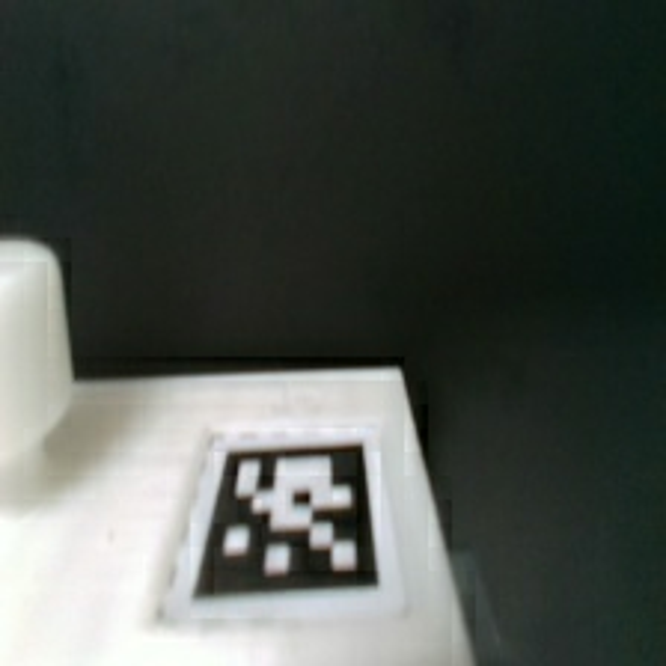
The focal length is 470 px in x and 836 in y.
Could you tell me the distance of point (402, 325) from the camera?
0.107 meters

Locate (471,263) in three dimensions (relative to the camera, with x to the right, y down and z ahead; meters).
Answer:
(0.030, -0.008, 0.105)

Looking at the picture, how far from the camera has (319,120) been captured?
0.328ft

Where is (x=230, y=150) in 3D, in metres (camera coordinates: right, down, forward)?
(-0.023, -0.021, 0.101)

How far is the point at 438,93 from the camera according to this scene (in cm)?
10.0

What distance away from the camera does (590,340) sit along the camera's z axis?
0.108 m

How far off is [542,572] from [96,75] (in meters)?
0.120

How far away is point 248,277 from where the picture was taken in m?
0.105

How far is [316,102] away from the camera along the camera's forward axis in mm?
99

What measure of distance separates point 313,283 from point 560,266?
55 millimetres

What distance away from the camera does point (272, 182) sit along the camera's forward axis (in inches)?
4.01

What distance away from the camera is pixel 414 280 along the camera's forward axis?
0.346ft

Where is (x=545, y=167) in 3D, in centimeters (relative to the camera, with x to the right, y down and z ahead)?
(4.5, -1.9, 10.2)

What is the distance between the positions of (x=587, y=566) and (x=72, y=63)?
133 mm

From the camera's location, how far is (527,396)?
0.110 m

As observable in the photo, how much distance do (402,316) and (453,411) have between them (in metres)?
0.018

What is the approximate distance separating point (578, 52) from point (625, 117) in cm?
1.4
